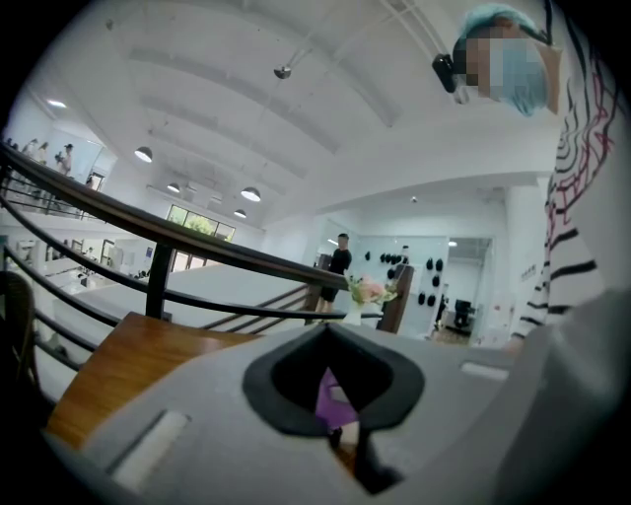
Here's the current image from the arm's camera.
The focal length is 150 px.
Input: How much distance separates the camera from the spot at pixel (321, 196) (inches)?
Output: Looks like 123.5 inches.
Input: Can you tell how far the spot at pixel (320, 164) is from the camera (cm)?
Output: It's 375.7 centimeters away.
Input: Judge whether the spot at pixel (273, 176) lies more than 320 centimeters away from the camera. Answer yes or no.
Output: Yes.
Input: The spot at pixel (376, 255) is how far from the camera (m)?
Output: Maybe 4.391 meters.
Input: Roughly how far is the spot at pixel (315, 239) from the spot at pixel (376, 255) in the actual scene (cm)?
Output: I get 198.5 centimeters.
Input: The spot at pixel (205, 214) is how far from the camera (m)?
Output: That's 4.811 meters.
